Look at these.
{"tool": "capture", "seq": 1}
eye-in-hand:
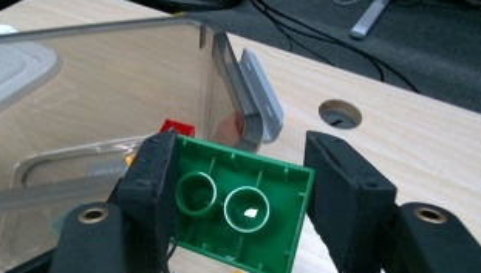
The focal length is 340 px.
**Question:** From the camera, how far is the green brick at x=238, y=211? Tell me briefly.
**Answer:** It's 9.3 cm away.

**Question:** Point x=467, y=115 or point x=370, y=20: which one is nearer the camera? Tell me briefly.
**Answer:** Point x=467, y=115 is in front.

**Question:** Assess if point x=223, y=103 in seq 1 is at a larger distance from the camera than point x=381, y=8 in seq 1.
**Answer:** No.

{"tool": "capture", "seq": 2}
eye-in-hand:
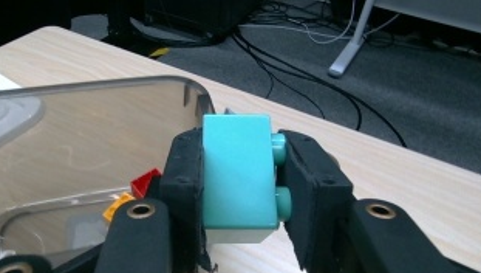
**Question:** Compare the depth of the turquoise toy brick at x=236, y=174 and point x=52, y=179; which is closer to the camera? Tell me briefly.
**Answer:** The turquoise toy brick at x=236, y=174 is nearer.

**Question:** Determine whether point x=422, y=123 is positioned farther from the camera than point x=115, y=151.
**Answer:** Yes.

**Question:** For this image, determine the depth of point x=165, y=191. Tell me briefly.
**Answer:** Looks like 7.2 cm.

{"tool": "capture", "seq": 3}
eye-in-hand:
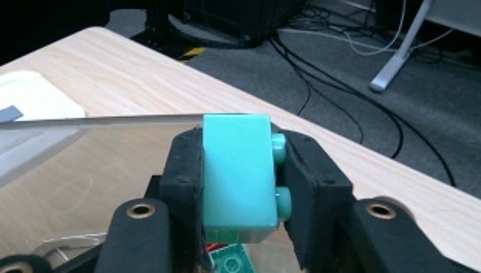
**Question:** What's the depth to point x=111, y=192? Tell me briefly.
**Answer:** That's 28.0 cm.

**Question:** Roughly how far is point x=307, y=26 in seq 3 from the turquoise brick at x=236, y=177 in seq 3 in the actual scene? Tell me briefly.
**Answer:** My estimate is 214.7 cm.

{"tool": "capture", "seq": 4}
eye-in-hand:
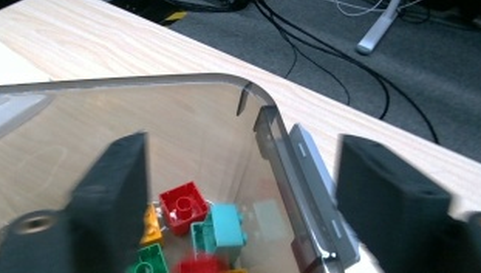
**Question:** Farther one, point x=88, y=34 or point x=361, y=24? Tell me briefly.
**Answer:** point x=361, y=24

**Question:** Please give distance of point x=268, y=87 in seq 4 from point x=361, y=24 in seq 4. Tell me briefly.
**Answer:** 162.0 cm

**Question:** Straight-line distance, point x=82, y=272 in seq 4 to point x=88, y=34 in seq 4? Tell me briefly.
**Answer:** 44.7 cm

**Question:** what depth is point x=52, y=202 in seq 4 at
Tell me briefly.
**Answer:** That's 26.6 cm.

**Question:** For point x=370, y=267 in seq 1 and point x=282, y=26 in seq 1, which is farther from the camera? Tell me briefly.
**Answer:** Point x=282, y=26 in seq 1.

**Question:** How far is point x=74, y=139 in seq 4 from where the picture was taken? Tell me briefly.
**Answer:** Close to 22.7 cm.

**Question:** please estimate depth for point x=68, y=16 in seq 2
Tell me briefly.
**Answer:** 145.1 cm.

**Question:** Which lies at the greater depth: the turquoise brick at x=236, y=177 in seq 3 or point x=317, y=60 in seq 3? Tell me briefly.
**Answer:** Point x=317, y=60 in seq 3 is the farther one.

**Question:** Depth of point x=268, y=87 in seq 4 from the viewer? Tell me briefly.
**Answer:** It's 41.9 cm away.

